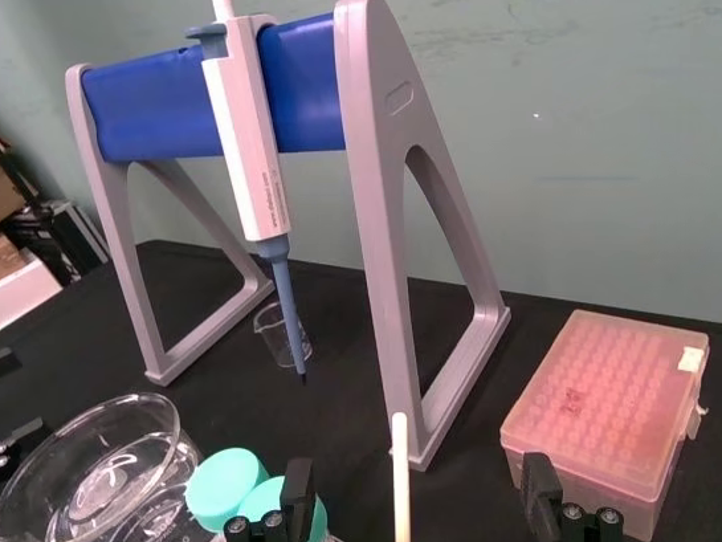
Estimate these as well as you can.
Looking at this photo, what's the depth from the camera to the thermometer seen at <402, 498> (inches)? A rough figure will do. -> 7 inches
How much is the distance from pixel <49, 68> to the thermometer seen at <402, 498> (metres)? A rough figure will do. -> 1.45 metres
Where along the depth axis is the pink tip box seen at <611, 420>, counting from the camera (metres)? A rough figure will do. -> 0.27 metres
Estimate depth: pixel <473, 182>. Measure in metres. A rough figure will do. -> 0.77 metres
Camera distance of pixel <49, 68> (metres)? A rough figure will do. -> 1.28 metres
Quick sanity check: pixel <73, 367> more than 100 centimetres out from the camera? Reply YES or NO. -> NO
